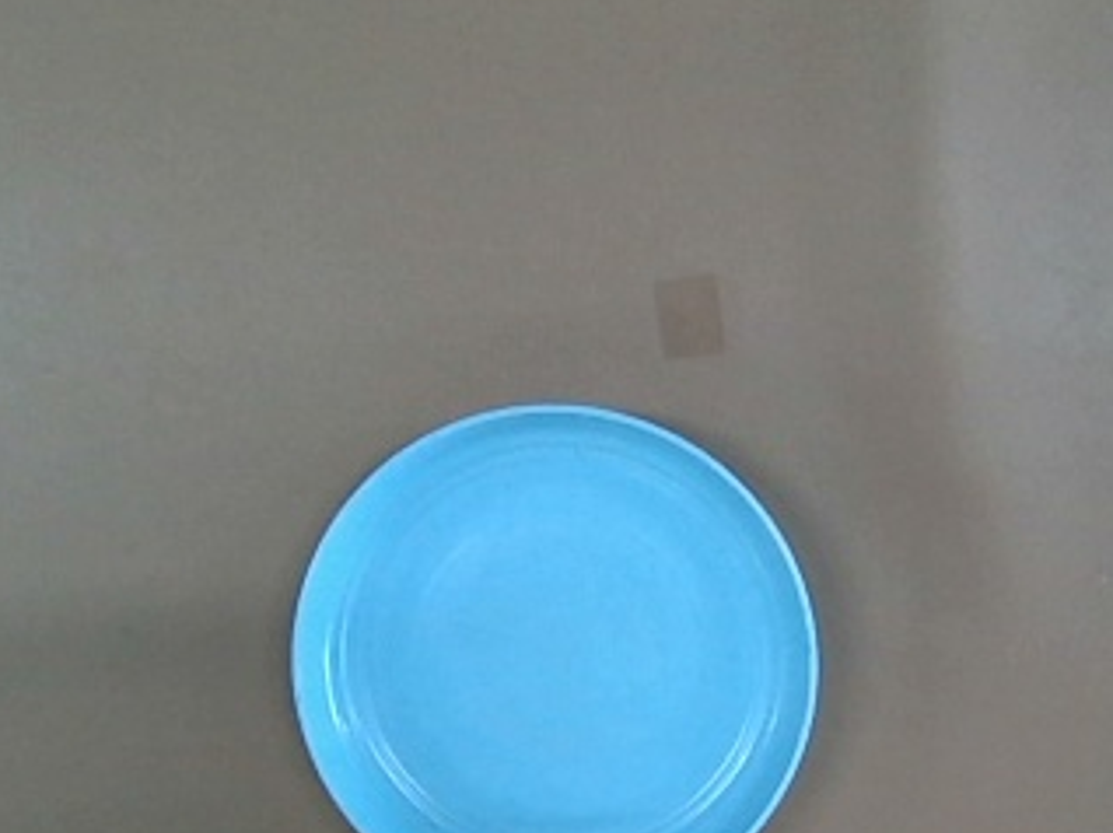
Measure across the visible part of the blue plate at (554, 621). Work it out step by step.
Real size: about 19.7 cm
Edge pixels: (295, 663), (817, 663)
Size in the image = 817 - 295 = 522 px
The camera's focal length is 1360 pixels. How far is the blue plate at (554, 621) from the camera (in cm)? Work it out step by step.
Depth = focal length * real size / size in the image = 1360 * 19.7 / 522 = 51.3 cm
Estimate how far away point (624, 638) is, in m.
0.531
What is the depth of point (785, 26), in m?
0.501
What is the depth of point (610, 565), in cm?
52.7
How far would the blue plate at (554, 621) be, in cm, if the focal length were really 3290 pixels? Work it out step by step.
Depth = focal length * real size / size in the image = 3290 * 19.7 / 522 = 124.2 cm
